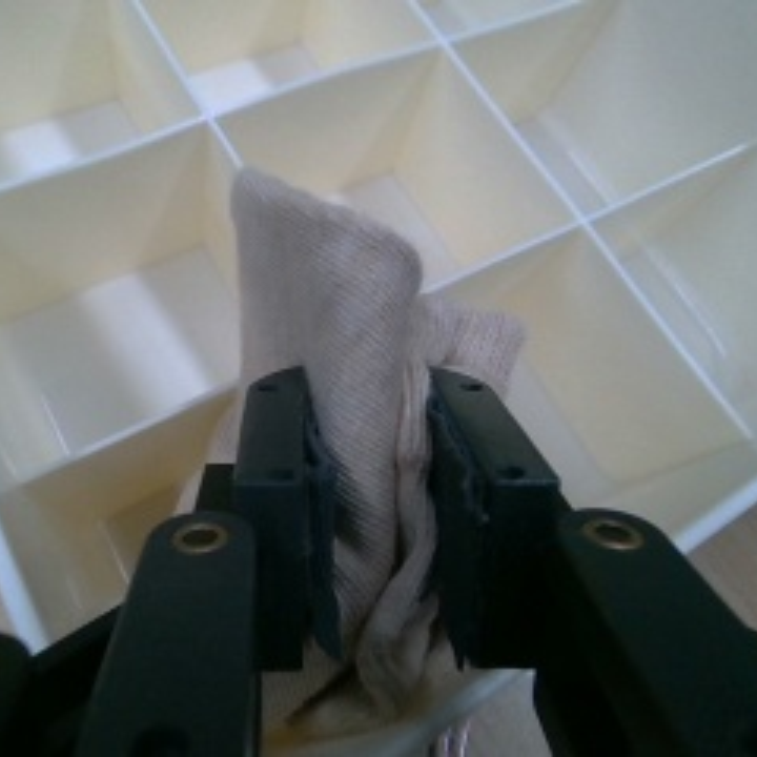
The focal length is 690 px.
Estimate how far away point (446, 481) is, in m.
0.09
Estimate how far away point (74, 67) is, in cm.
18.6
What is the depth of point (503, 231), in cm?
17.5
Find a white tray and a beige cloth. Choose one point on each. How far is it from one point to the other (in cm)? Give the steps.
White tray: pixel (730, 323), depth ≈ 19.4 cm
Beige cloth: pixel (342, 320), depth ≈ 9.2 cm
Gap in the image plane ≈ 11.6 cm
Depth gap = 19.4 − 9.2 = 10.2 cm
Distance = √(gap in the image plane² + depth gap²) = √(11.6² + 10.2²) = 15.4 cm
